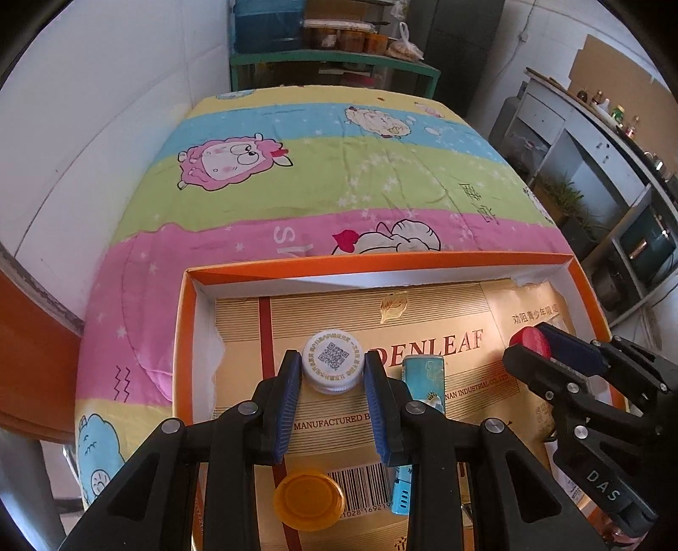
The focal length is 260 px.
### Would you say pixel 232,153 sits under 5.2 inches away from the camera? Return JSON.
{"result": false}

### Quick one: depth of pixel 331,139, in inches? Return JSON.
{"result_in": 10.0}

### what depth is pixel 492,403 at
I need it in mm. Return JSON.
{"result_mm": 125}

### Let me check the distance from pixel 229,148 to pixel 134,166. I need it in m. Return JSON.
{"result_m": 0.112}

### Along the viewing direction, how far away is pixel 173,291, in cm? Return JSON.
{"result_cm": 14.3}

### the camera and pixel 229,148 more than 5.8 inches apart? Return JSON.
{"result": true}

